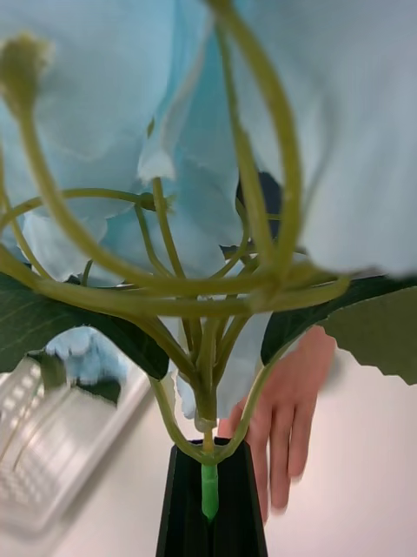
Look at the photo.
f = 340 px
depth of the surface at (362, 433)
Maybe 41.5 cm.

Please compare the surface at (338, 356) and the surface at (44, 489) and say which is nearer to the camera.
That would be the surface at (338, 356).

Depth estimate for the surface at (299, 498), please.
Its depth is about 40.0 cm.

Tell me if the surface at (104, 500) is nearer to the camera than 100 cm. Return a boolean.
true

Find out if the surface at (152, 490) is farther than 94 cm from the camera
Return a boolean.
false

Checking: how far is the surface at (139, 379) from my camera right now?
It's roughly 60.3 cm from the lens.

